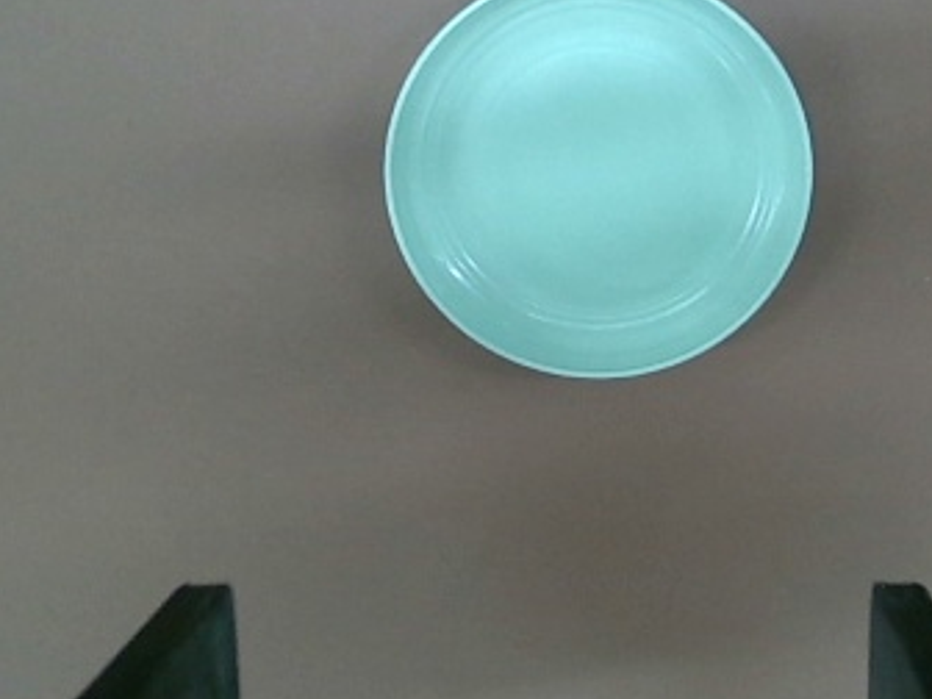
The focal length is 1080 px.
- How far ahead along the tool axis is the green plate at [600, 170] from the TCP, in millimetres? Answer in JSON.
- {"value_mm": 362}
